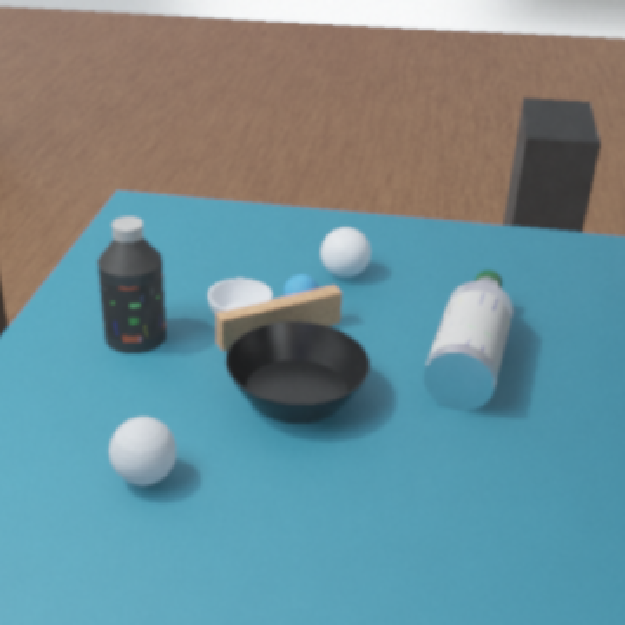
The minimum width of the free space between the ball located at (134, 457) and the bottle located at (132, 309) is 16.0 centimetres.
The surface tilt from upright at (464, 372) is 0 deg.
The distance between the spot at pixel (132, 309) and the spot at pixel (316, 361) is 19.2 centimetres.
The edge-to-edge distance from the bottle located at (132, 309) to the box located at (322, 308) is 5.4 centimetres.
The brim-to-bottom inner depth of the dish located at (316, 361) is 3.4 centimetres.
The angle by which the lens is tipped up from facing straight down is 58 deg.
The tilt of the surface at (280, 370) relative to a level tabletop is 1 deg.
